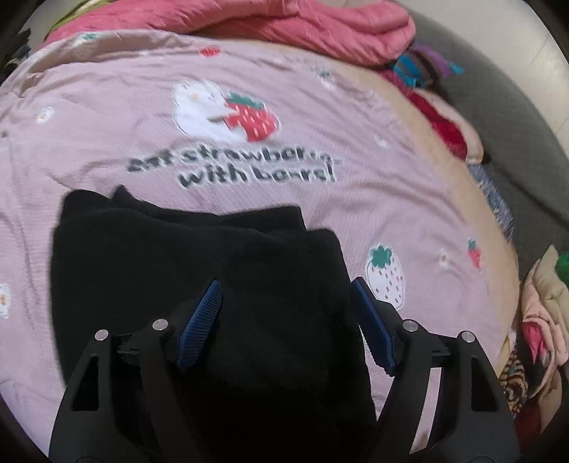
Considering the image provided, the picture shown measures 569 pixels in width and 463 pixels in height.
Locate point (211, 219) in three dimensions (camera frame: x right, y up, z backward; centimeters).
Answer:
(-5.9, 0.6, -16.9)

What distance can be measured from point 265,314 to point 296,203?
0.126 metres

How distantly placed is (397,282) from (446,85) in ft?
4.139

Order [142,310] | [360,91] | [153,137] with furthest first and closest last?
[360,91], [153,137], [142,310]

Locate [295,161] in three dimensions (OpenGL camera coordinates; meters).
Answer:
(0.013, 0.076, -0.251)

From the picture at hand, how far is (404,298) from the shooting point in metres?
0.219

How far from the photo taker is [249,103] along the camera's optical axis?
0.282m

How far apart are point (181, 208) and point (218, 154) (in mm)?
76

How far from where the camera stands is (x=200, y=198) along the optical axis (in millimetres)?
188

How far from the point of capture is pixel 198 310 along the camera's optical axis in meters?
0.083

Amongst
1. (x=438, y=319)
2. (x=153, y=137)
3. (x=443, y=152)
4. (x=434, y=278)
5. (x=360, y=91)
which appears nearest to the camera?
(x=153, y=137)

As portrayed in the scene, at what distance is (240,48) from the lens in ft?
1.289

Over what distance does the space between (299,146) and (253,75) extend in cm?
20.2

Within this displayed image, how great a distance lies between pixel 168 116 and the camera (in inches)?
8.70

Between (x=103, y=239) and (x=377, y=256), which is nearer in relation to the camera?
(x=103, y=239)

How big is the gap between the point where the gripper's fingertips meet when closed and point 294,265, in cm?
1.7

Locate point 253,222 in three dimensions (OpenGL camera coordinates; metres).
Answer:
(-0.024, 0.004, -0.169)

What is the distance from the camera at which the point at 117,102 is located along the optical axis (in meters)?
0.199

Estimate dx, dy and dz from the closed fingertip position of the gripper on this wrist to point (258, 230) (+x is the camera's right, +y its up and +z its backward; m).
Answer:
(-0.019, 0.032, -0.033)

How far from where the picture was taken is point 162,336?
6.2cm

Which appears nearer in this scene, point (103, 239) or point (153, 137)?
point (103, 239)

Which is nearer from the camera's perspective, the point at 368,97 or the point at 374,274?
the point at 374,274

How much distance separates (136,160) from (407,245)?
1.105 feet

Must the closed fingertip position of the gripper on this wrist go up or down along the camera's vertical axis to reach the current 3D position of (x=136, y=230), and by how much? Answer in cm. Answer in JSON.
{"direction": "up", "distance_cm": 3.2}

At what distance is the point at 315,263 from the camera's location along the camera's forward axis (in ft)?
0.479

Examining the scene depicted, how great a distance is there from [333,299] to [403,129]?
0.504 metres

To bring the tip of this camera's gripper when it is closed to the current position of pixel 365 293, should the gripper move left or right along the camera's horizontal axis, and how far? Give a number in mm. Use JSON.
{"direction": "right", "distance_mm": 40}
